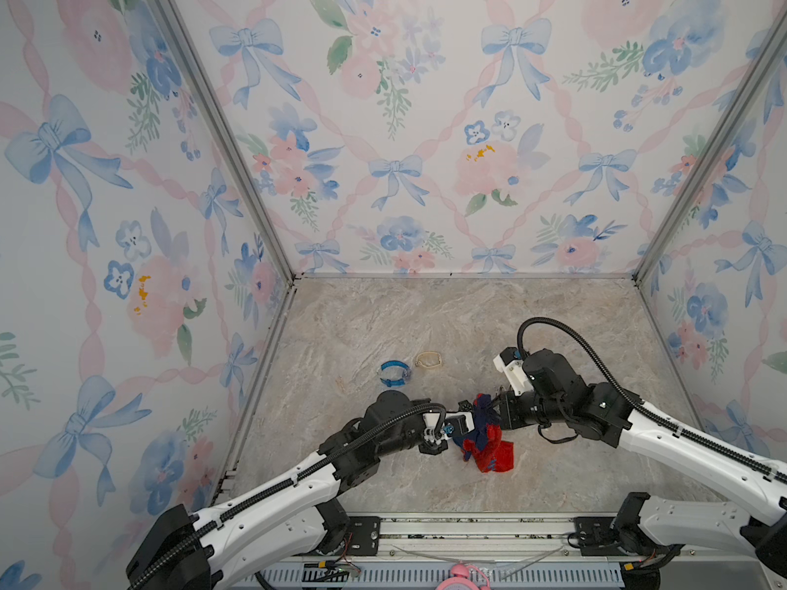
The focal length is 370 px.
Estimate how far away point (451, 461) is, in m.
0.862
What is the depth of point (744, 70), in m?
0.800
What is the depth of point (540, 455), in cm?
86.9
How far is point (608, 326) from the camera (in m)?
1.112
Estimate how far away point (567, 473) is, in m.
0.845
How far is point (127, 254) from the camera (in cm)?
61.5
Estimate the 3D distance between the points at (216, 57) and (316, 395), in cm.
79.2
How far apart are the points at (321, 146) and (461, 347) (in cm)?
65.0
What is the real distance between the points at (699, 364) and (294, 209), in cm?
121.3
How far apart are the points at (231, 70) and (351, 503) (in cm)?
98.0
